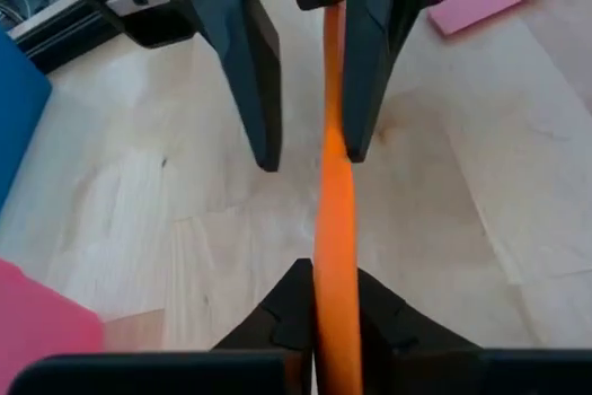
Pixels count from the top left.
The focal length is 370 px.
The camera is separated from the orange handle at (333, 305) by 7.2 cm.
